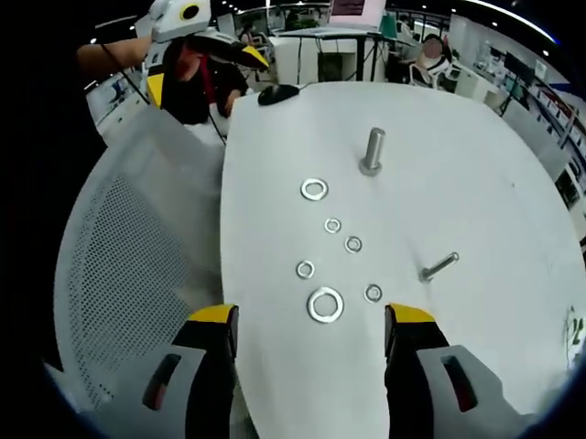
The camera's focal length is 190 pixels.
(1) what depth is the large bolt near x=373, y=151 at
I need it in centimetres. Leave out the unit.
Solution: 22.1
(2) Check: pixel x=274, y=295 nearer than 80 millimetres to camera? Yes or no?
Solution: No
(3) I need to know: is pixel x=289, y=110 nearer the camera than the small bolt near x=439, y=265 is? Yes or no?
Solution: No
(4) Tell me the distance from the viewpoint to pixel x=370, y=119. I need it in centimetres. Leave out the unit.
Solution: 33.0
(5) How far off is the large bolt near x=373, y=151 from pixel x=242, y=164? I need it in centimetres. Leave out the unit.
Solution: 19.2
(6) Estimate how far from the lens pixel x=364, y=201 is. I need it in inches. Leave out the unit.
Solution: 9.0
